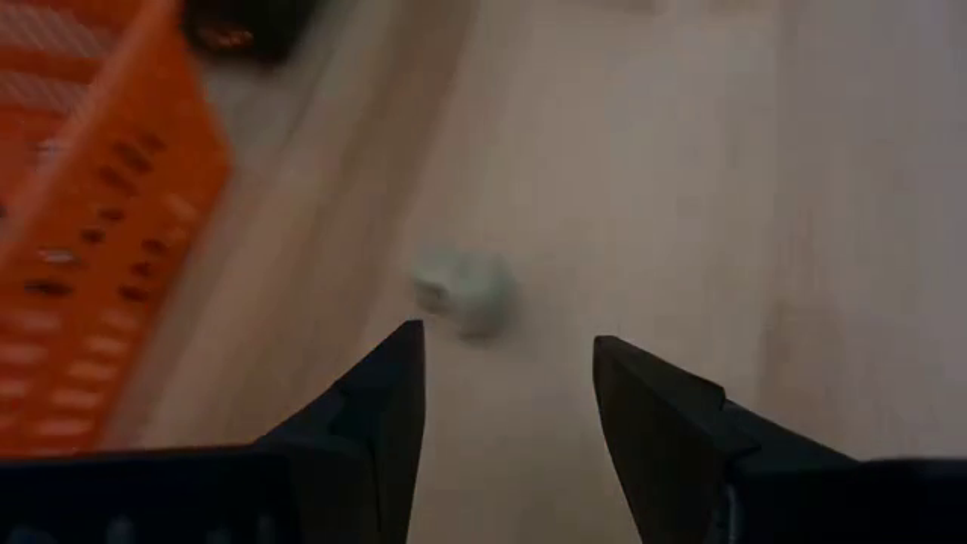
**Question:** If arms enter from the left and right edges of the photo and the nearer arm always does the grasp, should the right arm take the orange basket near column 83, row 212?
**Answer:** no

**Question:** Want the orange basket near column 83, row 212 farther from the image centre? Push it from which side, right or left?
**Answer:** right

